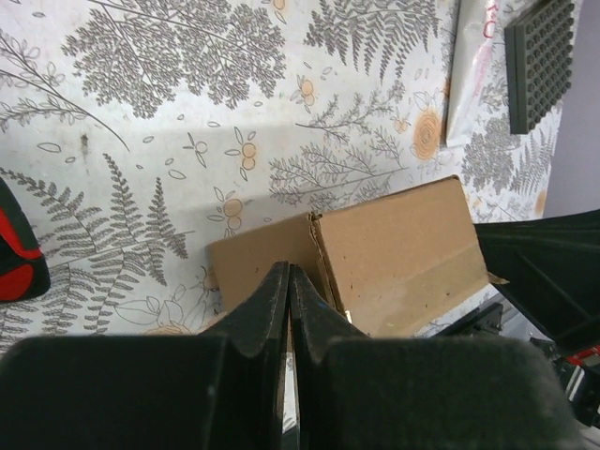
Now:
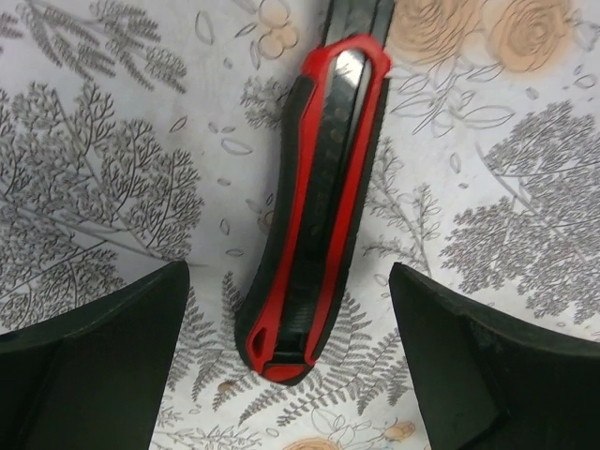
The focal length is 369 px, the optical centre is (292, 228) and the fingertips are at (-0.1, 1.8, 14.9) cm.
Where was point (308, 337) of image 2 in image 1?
out of view
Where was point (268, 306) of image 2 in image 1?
out of view
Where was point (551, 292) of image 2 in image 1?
[221, 79]
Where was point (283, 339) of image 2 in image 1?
out of view
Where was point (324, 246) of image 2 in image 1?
out of view
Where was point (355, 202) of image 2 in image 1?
out of view
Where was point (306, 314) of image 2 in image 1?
out of view
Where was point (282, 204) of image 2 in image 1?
out of view
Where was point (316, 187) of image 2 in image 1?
out of view
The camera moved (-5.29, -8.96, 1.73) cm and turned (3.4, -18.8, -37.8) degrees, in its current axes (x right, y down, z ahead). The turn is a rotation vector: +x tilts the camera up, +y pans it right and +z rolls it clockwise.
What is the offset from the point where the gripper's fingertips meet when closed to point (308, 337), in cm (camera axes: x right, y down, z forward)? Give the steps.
In image 1: out of view, so can't triangulate
Depth ≈ 15.4 cm
Right of the camera = (x − centre x) × depth ÷ focal length = (308 − 292) × 15.4 ÷ 369 = 0.7 cm
Down from the camera = (y − centre y) × depth ÷ focal length = (337 − 228) × 15.4 ÷ 369 = 4.5 cm
Offset = (right, down, depth) − fingertips = (0.7, 4.5, 15.4) − (-0.1, 1.8, 14.9) = (0.8, 2.7, 0.5) cm
Would closing now pinch that exact spot? no
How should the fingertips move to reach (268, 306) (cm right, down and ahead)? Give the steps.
In image 1: out of view, so can't triangulate
Depth ≈ 14.3 cm
Right of the camera = (x − centre x) × depth ÷ focal length = (268 − 292) × 14.3 ÷ 369 = -0.9 cm
Down from the camera = (y − centre y) × depth ÷ focal length = (306 − 228) × 14.3 ÷ 369 = 3.0 cm
Offset = (right, down, depth) − fingertips = (-0.9, 3.0, 14.3) − (-0.1, 1.8, 14.9) = (-0.8, 1.2, -0.6) cm
Would closing now pinch that exact spot? yes
